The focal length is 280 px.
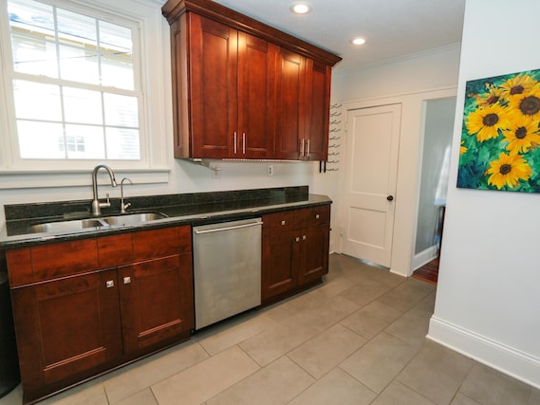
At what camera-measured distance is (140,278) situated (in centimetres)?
189

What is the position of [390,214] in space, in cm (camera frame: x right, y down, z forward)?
(150, 15, 348)

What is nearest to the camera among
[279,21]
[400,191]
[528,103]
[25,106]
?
[528,103]

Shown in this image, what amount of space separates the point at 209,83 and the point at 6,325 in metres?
2.03

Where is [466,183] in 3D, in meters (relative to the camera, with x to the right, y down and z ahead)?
(1.39, -0.13, 1.95)

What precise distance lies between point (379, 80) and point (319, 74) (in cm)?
91

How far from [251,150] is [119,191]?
1.13m

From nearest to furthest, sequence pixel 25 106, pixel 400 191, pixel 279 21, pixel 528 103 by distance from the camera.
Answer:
pixel 528 103
pixel 25 106
pixel 279 21
pixel 400 191

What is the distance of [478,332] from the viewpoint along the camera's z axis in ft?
6.53

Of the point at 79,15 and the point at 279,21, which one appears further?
the point at 279,21

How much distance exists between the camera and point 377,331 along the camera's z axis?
89.9 inches

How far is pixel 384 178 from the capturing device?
350 cm

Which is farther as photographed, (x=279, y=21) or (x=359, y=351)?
(x=279, y=21)

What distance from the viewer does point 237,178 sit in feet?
9.67

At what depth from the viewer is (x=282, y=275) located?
2.67m

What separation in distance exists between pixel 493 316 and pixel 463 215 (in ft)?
2.36

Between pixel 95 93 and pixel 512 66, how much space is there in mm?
2858

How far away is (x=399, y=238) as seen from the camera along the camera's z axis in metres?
3.41

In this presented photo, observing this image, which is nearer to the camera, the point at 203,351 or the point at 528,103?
the point at 528,103

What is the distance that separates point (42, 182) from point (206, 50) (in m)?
1.49

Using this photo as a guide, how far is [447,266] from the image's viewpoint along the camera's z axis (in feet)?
6.95

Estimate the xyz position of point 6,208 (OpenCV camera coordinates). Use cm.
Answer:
(-171, 4, 193)

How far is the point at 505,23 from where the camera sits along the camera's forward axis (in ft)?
5.67
